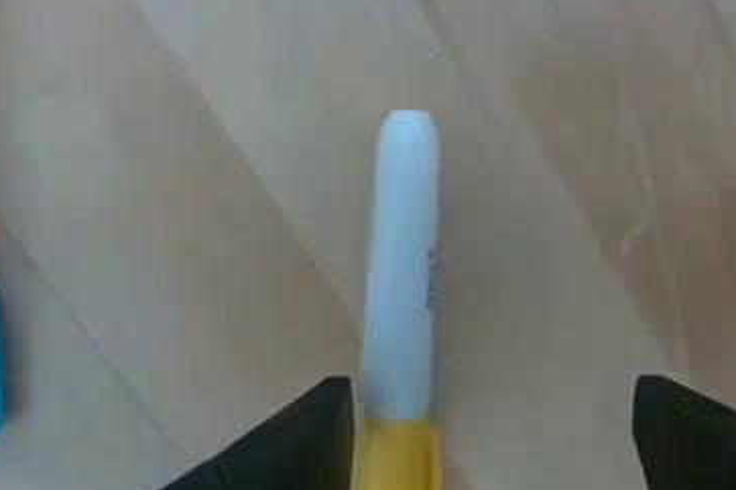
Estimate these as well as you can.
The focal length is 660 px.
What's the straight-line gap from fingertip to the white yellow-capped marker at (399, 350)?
About 0.7 inches
